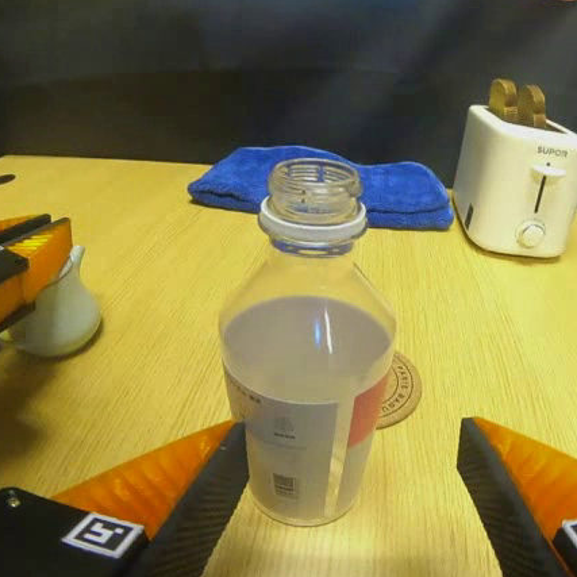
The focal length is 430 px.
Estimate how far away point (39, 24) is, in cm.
50.0
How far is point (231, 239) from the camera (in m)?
0.44
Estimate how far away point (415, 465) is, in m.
0.22
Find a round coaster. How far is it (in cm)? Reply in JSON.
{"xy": [400, 381], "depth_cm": 27.3}
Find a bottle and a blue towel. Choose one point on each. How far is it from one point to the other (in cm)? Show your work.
Bottle: at (304, 324), depth ≈ 12.6 cm
Blue towel: at (407, 199), depth ≈ 51.2 cm
Difference in the image plane ≈ 12.0 cm
Depth difference = 51.2 - 12.6 = 38.6 cm
Total distance = sqrt(difference in the image plane^2 + depth difference^2) = sqrt(12.0^2 + 38.6^2) = 40.4 cm
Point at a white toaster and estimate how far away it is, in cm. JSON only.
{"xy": [520, 162], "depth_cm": 39.8}
